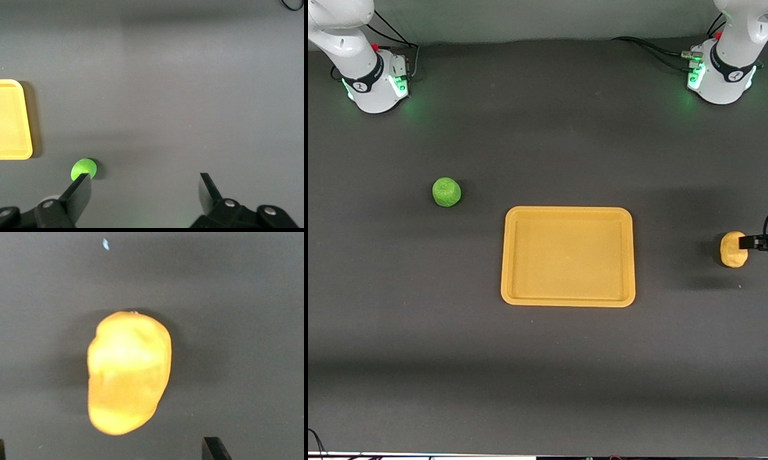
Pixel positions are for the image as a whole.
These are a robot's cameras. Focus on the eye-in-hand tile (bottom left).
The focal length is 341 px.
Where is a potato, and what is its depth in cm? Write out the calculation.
Location: (129, 372)
Opposite edges: (129, 312), (129, 432)
Apparent size = 432 - 312 = 120 px
True size: about 8.5 cm
Depth = focal length * true size / apparent size = 341 * 8.5 / 120 = 24.2 cm
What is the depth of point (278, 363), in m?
0.283
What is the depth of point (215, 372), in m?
0.284
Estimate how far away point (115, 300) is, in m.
0.255
